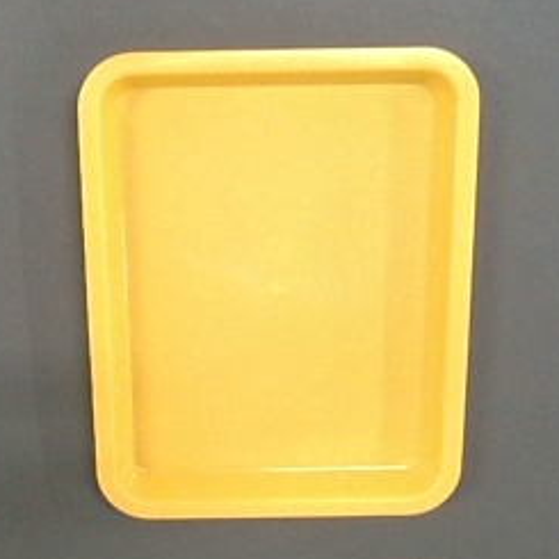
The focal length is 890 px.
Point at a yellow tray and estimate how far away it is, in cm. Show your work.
Pixel: (281, 197)
Edge pixels: (278, 50), (285, 513)
Span in the image = √((285 - 278)² + (513 - 50)²) = 463 px
True span ≈ 33.2 cm
Distance = focal length × true span / span in the image = 890 × 33.2 / 463 = 63.8 cm
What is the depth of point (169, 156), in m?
0.617
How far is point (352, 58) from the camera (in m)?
0.576
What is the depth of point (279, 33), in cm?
59.8
